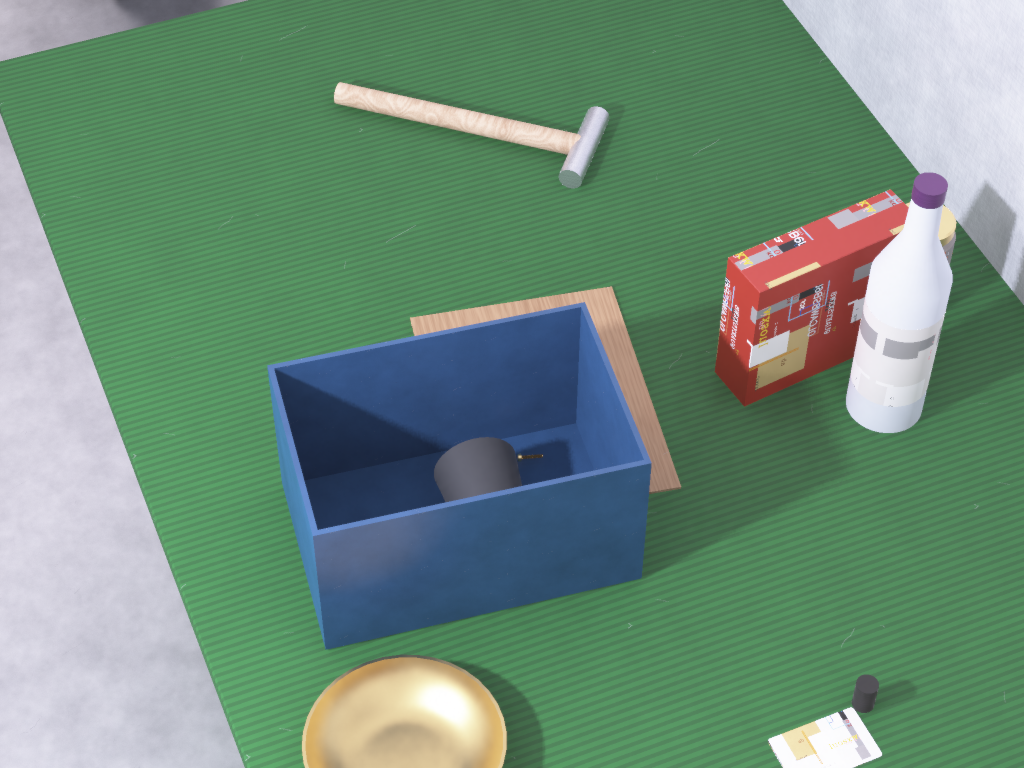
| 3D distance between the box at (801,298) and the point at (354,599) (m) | 0.52 |
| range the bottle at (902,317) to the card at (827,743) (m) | 0.40 |
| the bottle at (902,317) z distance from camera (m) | 1.92 |
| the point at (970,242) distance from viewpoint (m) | 2.22 |
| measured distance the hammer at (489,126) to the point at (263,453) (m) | 0.51 |
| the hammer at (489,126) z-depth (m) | 2.31 |
